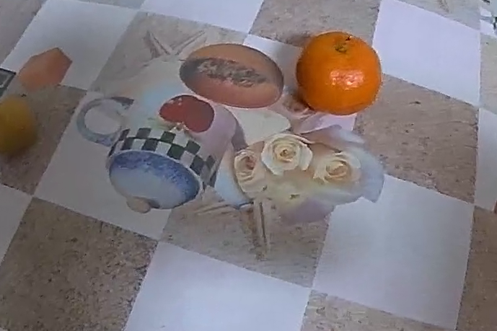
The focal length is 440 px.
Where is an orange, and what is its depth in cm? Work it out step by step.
Pixel: (337, 67)
Edges: (296, 73), (381, 73)
Apparent span = 381 - 296 = 85 px
Actual span ~ 3.9 cm
Depth = focal length * actual span / apparent span = 440 * 3.9 / 85 = 20.2 cm
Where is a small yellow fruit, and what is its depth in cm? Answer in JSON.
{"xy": [9, 125], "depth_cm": 18.2}
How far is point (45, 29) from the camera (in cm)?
22.9
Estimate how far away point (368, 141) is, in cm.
20.6
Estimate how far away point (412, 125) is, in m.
0.210
